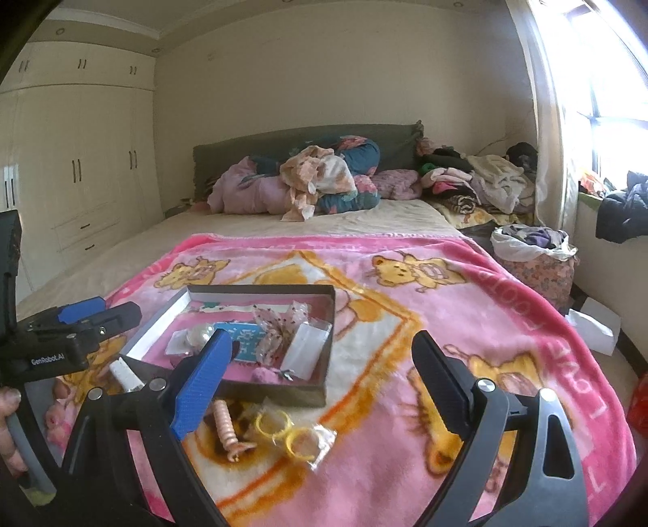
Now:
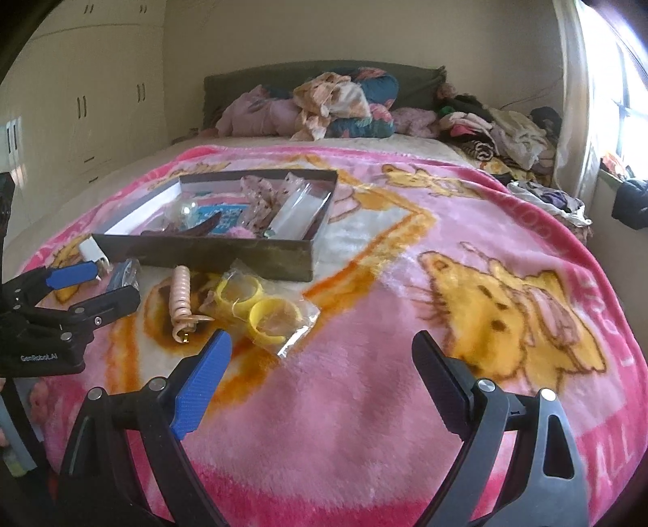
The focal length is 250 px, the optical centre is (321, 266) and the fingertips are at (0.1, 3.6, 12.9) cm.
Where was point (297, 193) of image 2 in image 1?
[304, 326]
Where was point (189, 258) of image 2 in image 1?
[223, 391]
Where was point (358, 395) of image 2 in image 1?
[368, 487]
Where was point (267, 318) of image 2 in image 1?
[300, 444]
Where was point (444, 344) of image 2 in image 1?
[425, 448]
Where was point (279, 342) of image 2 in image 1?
[311, 460]
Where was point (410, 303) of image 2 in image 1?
[400, 419]
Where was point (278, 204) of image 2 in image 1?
[287, 332]
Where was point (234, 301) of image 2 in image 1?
[273, 434]
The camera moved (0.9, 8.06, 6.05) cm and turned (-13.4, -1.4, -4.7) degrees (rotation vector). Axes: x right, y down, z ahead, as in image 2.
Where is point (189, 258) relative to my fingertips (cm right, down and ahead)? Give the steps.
Same point in image 1: (223, 391)
Lens distortion: too large to triangulate
Depth by eye ~ 20.8 cm
Right of the camera ~ -12.3 cm
Down from the camera ~ -0.8 cm
From the fingertips = (right, down, depth) - fingertips = (-12.3, -0.8, 20.8) - (0.1, 3.6, 12.9) = (-12.4, -4.4, 7.9) cm
Between the fingers? no
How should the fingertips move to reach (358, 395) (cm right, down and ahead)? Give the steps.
Same point in image 1: (368, 487)
Lens distortion: too large to triangulate
Depth by eye ~ 12.6 cm
Right of the camera ~ 2.1 cm
Down from the camera ~ 7.3 cm
From the fingertips = (right, down, depth) - fingertips = (2.1, 7.3, 12.6) - (0.1, 3.6, 12.9) = (2.0, 3.7, -0.3) cm
Between the fingers? no
